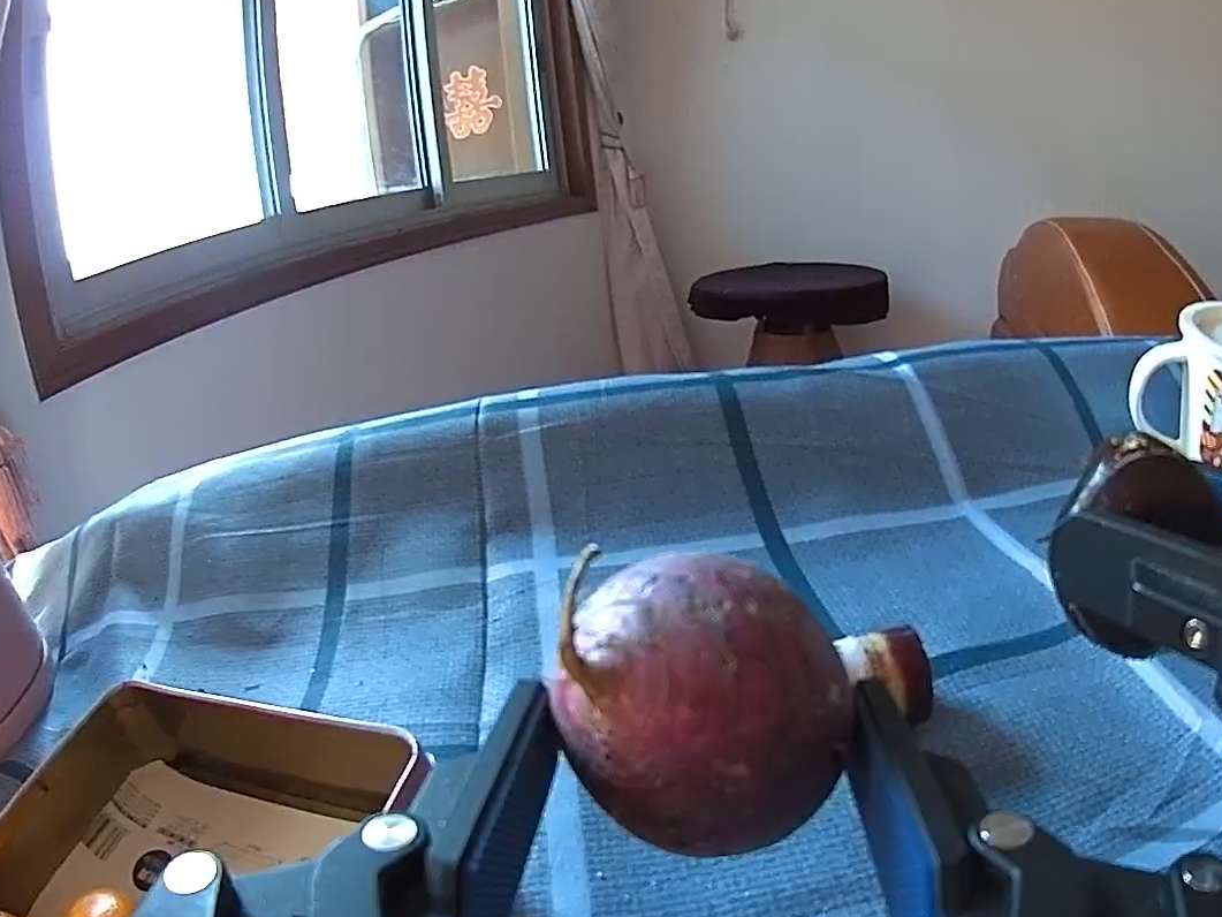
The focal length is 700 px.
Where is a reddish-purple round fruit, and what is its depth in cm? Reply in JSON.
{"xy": [703, 698], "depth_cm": 9.3}
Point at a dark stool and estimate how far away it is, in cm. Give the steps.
Position in the image: (798, 303)
Endpoints: (695, 313), (887, 313)
Apparent span = 887 − 695 = 192 px
Real span ≈ 56.6 cm
Distance from the camera = focal length × real span / apparent span = 700 × 56.6 / 192 = 206.4 cm
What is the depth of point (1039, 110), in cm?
184.7
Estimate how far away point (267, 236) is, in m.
1.116
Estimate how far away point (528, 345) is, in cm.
193.7
